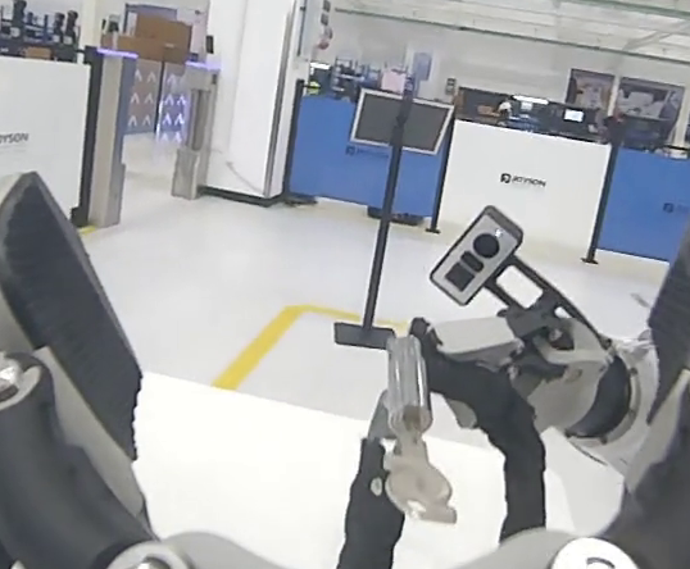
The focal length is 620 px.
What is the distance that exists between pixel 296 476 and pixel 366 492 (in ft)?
1.344

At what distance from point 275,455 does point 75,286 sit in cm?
63.9

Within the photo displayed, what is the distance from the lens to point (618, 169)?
401.0 cm

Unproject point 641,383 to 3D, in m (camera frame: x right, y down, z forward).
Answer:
(0.183, 0.061, 0.382)

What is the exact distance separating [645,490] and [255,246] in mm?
3820

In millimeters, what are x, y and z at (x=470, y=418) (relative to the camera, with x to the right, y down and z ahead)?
(62, 66, 317)

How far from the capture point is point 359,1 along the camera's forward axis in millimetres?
5382

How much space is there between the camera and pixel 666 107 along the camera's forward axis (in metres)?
5.212

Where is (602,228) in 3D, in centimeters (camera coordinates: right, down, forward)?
(177.9, -37.7, 416.0)

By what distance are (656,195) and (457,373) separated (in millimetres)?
4255

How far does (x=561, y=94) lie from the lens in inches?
210.87

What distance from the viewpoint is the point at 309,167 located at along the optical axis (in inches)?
174.82

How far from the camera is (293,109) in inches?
169.24

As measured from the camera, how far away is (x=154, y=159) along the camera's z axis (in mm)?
4700

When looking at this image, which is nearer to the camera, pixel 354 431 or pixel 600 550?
pixel 600 550

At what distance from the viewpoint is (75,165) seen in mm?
3728

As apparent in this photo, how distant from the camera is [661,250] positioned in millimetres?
4069

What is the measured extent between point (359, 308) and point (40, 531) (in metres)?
3.105
